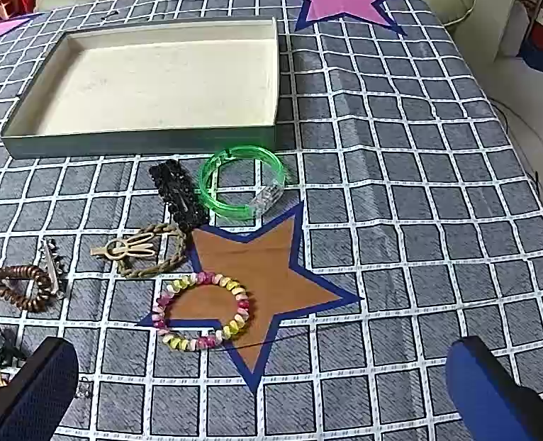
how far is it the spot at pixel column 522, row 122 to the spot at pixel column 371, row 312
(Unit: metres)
About 1.294 m.
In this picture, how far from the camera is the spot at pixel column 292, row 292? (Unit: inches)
Estimated at 13.0 in.
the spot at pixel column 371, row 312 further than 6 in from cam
yep
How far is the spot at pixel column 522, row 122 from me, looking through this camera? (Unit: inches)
Somewhere near 50.1 in.
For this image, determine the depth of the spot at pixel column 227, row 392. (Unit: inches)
Roughly 11.2 in.
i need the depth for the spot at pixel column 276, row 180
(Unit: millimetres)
The spot at pixel column 276, row 180 sits about 393 mm away.
